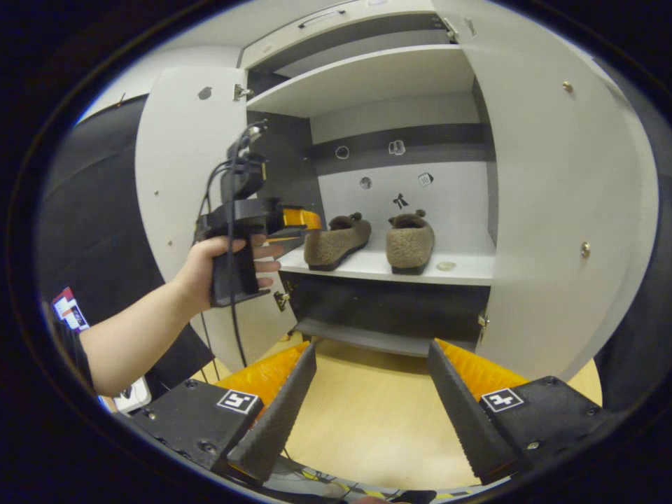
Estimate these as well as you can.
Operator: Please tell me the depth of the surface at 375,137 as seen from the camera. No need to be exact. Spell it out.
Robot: Fifty-six centimetres.
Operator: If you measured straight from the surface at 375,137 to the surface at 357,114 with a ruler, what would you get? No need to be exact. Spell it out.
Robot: Eleven centimetres.
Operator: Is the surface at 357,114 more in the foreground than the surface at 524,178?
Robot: Nope.
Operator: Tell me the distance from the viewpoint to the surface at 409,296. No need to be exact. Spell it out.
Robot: Fifty-nine centimetres.
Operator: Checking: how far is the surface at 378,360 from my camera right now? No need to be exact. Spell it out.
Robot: Fifty-three centimetres.
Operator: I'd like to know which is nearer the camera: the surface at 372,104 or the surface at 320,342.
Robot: The surface at 372,104.
